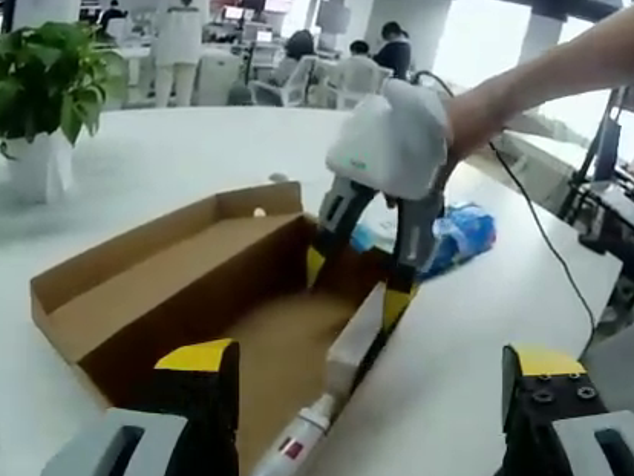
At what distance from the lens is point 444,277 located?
460mm

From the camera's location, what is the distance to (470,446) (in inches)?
9.45

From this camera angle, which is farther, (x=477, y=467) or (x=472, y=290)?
(x=472, y=290)

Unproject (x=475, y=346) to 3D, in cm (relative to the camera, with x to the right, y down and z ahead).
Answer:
(19.0, 13.9, 35.1)

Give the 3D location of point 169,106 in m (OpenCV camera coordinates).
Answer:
(-1.368, -1.132, 2.534)

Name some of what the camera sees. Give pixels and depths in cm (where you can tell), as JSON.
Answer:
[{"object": "blue-and-clear plastic bag", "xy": [457, 231]}, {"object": "potted plant", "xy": [28, 86]}, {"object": "tube", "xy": [293, 446], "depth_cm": 20.9}, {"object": "box", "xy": [166, 277], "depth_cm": 27.9}]

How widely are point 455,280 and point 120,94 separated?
2.206 ft

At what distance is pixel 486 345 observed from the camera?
1.158 feet

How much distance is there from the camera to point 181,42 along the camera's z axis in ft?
7.021

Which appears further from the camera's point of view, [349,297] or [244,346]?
[349,297]

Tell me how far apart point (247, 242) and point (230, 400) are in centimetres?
23.6

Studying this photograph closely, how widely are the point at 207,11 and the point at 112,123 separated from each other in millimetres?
2105

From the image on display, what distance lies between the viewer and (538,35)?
11.501 feet

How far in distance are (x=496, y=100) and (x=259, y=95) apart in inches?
117.53

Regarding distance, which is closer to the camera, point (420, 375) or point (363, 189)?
point (363, 189)

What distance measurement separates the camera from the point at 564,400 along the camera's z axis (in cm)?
6.2

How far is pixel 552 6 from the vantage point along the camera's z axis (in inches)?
122.59

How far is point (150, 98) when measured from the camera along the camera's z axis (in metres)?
2.517
